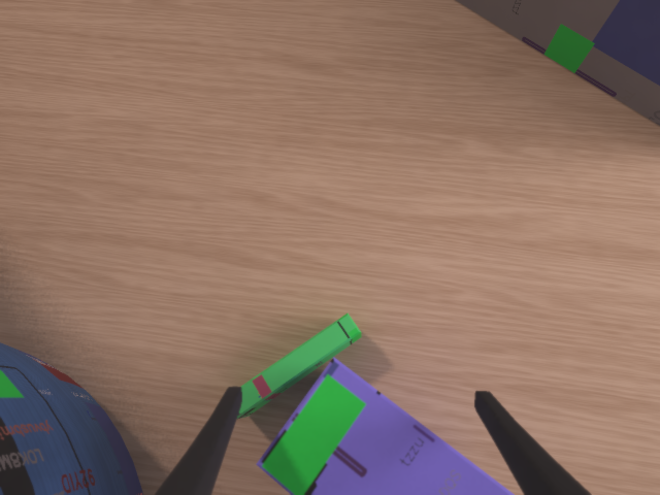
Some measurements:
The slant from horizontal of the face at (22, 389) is 87 degrees.
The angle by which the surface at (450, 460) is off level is 0 degrees.
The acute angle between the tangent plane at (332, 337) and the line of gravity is 90 degrees.
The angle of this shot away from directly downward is 17 degrees.
